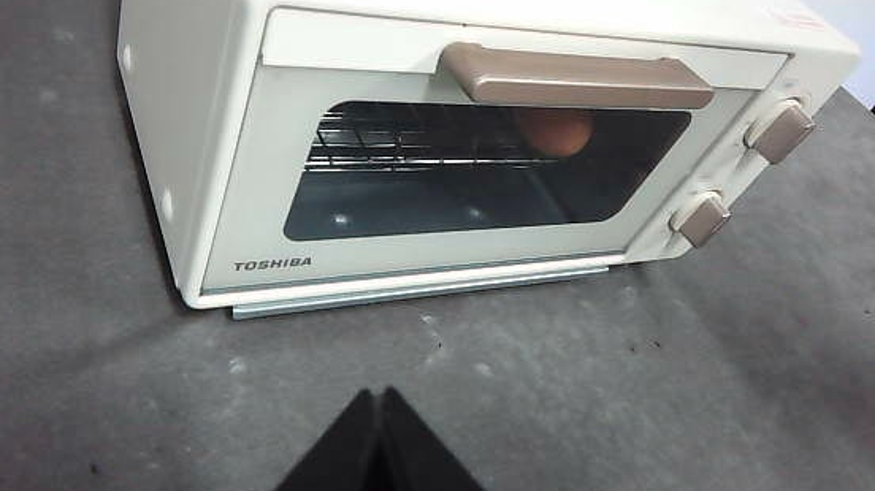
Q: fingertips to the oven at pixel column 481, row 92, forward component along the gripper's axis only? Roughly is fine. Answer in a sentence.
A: For the fingertips to be even with the oven at pixel column 481, row 92, the arm must advance 7 in.
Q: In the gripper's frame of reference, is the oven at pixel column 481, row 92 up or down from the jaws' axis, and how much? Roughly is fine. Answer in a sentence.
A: The up/down move of the end effector in its own frame that lines it up with the oven at pixel column 481, row 92 is 1 in up.
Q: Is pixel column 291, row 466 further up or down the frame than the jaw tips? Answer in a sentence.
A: Pixel column 291, row 466 is further down in the frame.
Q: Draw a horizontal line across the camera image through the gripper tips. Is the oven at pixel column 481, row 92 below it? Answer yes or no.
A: No.
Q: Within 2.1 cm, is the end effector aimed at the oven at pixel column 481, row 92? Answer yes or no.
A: No.
